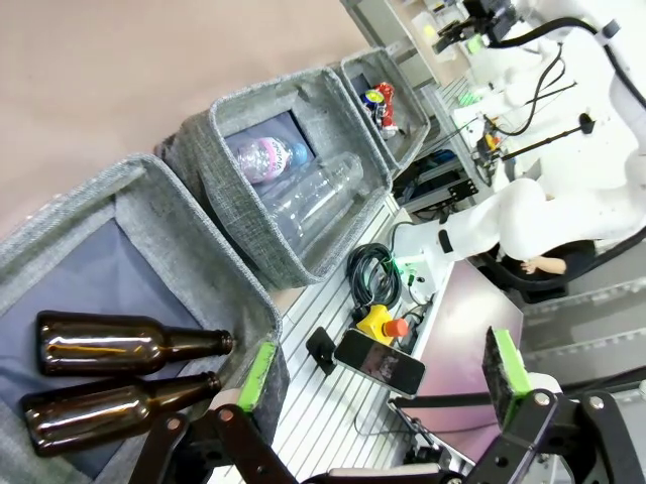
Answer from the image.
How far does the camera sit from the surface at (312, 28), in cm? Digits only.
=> 70.8
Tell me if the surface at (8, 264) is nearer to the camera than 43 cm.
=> yes
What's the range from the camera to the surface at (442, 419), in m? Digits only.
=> 0.749
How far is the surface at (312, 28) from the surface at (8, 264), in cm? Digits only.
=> 74.0
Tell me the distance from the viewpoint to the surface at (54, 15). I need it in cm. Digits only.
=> 30.0
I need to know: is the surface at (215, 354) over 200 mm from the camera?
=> yes
